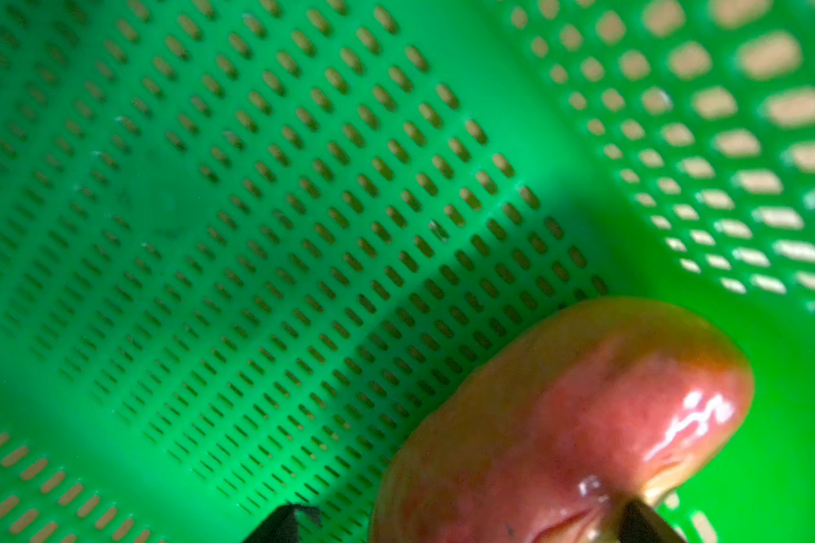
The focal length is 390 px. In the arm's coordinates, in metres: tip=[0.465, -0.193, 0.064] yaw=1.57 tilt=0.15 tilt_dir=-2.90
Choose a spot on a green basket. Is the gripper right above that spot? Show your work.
Green basket: at (250, 178)
Where the gripper would land: (453, 521)
Gap right in the picture ~ -0.060 m
Gap up in the picture ~ 0.074 m
Picture right, in the arm's axes = (cos(yaw), sin(yaw)) = (cos(1.57), sin(1.57)) = (0.001, 1.000)
Picture up, in the arm's axes = (-sin(yaw), cos(yaw)) = (-1.000, 0.001)
Move = gap right * picture right + gap up * picture up = -0.060 * (0.001, 1.000) + 0.074 * (-1.000, 0.001) = (-0.074, -0.060) m
Target = tip + move = (0.465, -0.193) + (-0.074, -0.060) = (0.391, -0.253) m
Length of the move = sqrt((-0.074)**2 + (-0.060)**2) = 0.095 m
Lined up (within 0.02 m)? 0.095 >= 0.02, so no
